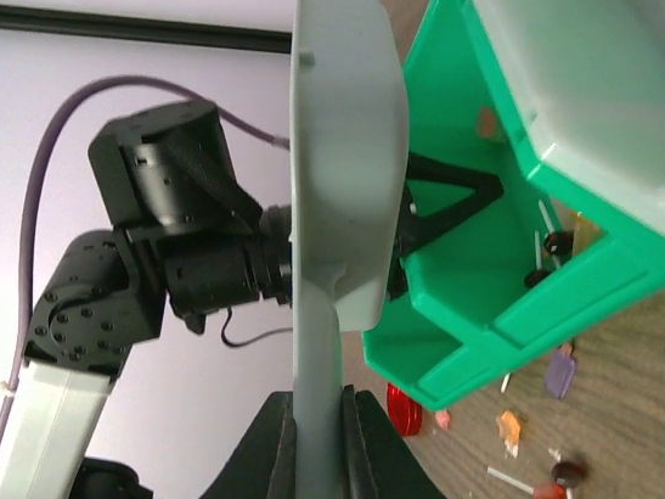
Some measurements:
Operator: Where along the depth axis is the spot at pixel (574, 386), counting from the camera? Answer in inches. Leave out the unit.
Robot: 10.5
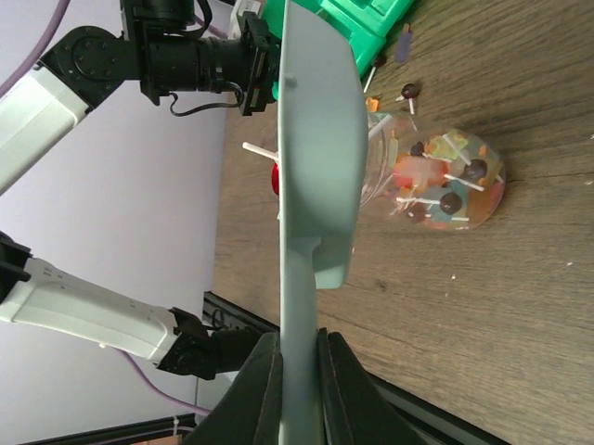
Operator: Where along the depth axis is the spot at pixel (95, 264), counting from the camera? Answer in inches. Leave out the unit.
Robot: 29.0
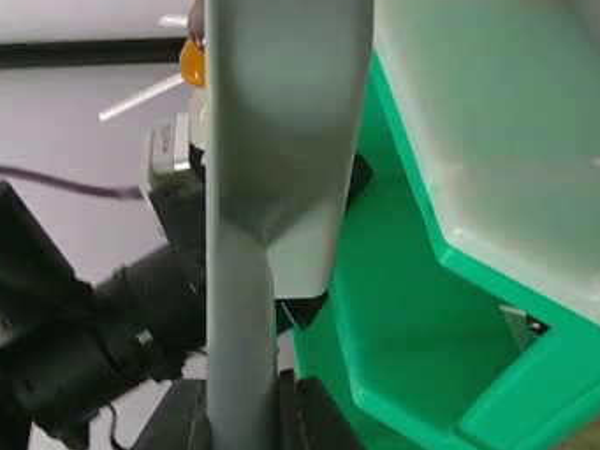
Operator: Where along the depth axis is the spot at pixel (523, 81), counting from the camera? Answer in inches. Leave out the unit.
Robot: 8.7
